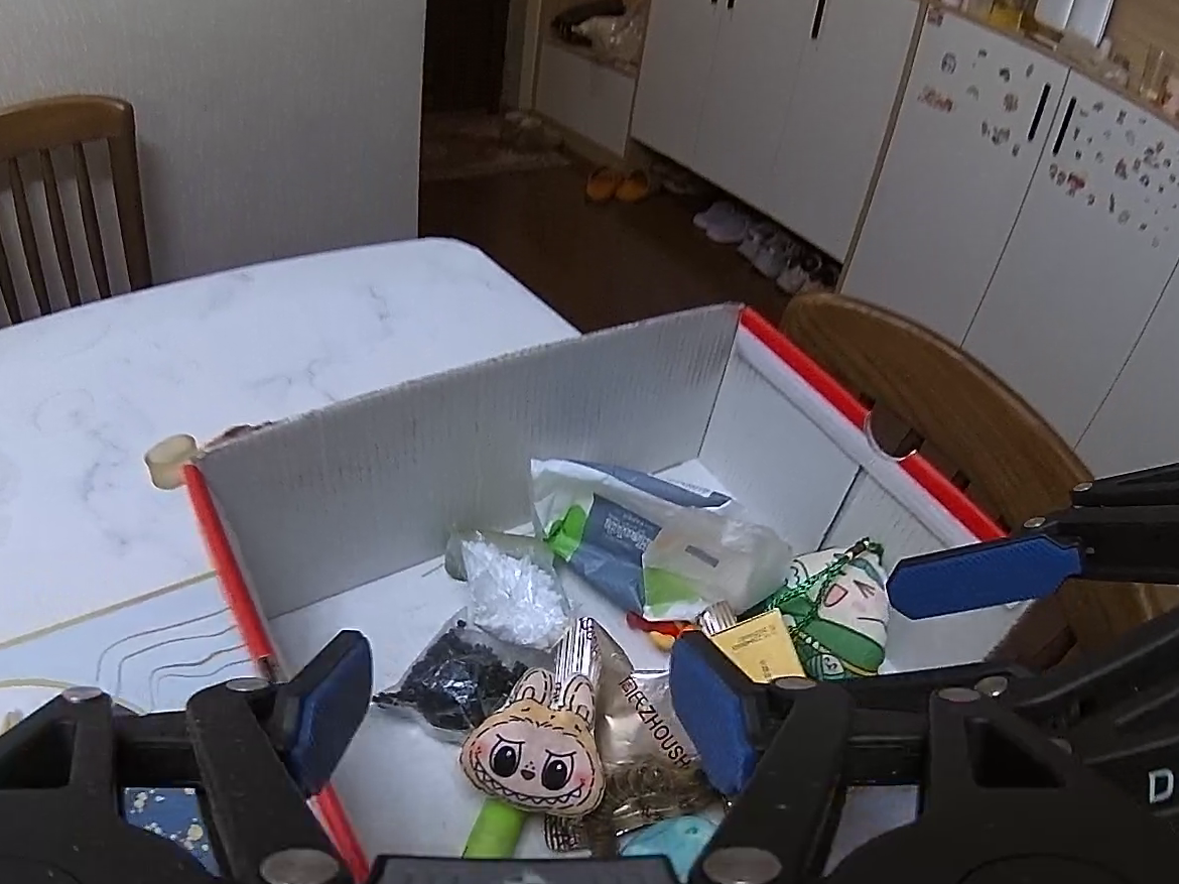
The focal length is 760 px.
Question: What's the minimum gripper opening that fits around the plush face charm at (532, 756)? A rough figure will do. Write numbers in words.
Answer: Forty-seven millimetres.

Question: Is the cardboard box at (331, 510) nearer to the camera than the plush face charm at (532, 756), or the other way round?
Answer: The plush face charm.

